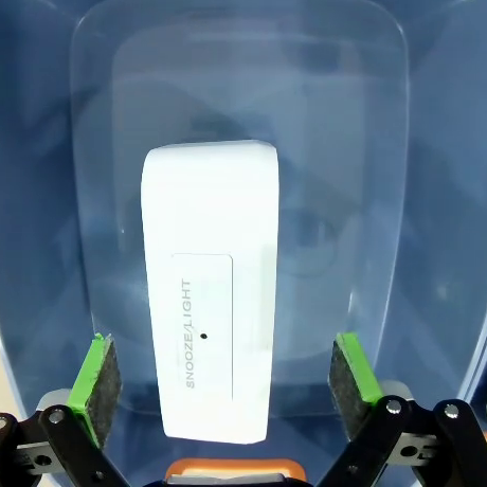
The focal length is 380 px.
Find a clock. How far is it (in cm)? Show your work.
Position in the image: (211, 286)
Endpoints: (148, 292), (274, 292)
Size in pixels = 274 - 148 = 126 px
Actual size ≈ 4.5 cm
Distance from the camera = focal length · actual size / size in pixels = 380 · 4.5 / 126 = 13.6 cm
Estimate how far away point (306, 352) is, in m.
0.226
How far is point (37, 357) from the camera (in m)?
0.162
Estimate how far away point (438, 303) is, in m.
0.157
